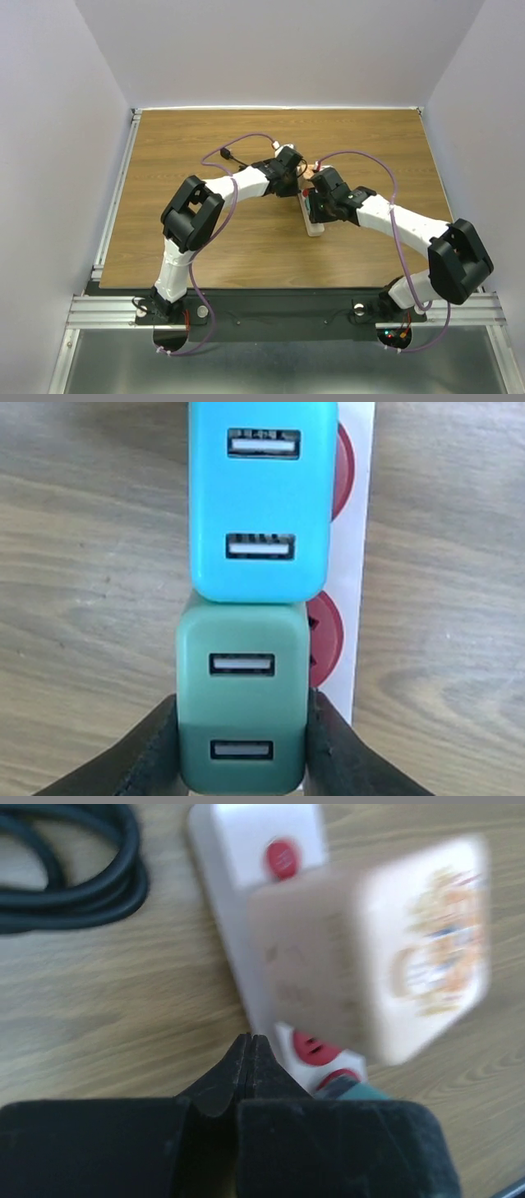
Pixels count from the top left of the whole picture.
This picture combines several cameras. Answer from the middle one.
camera-to-green USB plug located at (242, 660) distance (cm): 12
pixel (132, 689) / the cyan USB plug located at (263, 488) distance (cm): 12
the cyan USB plug located at (263, 488) observed depth (cm): 12
depth of pixel (499, 532) (cm): 18
pixel (373, 769) camera range (cm): 9
proximity winner pixel (174, 793) vs pixel (381, 468): pixel (174, 793)
distance camera to pixel (19, 603) (cm): 21
